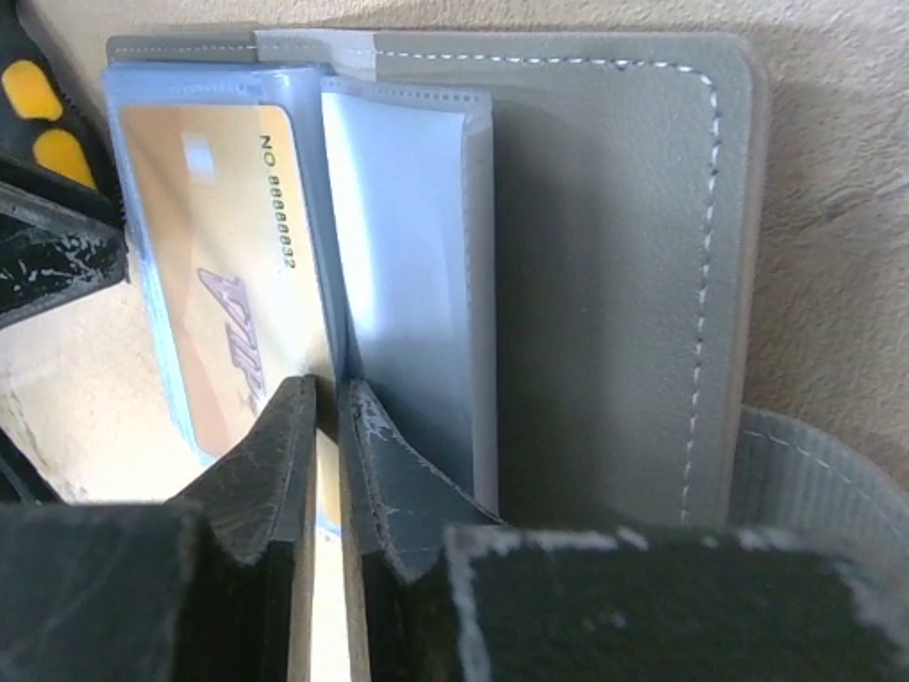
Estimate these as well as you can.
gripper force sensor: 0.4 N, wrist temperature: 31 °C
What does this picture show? A dark gripper is reaching over an open grey card holder with clear plastic sleeves, one of which holds a gold card, on a beige surface.
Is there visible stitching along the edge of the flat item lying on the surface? Yes, a line of pale stitching runs along its edge.
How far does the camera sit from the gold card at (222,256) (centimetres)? 15.3 centimetres
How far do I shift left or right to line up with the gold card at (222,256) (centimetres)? Left: 2.2 centimetres
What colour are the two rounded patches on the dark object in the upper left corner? Yellow-orange
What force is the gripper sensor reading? The gripper force sensor reads 0.4 N.
